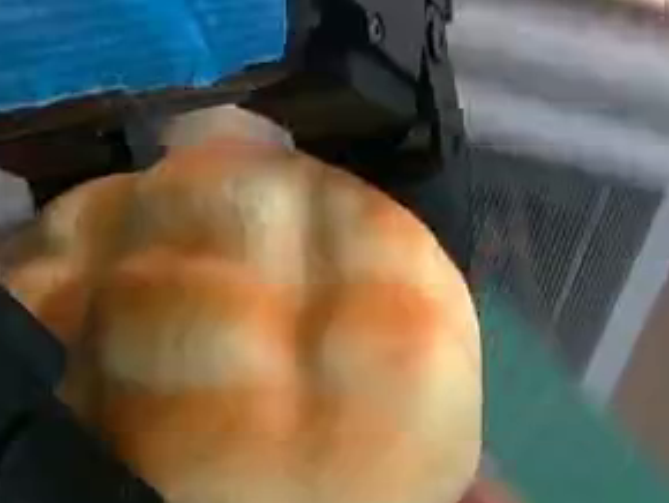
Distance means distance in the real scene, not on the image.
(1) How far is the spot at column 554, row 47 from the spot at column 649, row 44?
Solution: 123 mm
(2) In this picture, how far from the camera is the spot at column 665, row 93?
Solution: 1028 mm
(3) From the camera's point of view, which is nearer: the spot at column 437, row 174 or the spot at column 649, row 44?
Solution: the spot at column 437, row 174
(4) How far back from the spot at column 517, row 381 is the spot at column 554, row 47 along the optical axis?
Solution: 588 mm
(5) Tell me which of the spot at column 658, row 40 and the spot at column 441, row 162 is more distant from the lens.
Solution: the spot at column 658, row 40
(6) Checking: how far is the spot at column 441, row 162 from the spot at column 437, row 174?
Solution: 2 mm
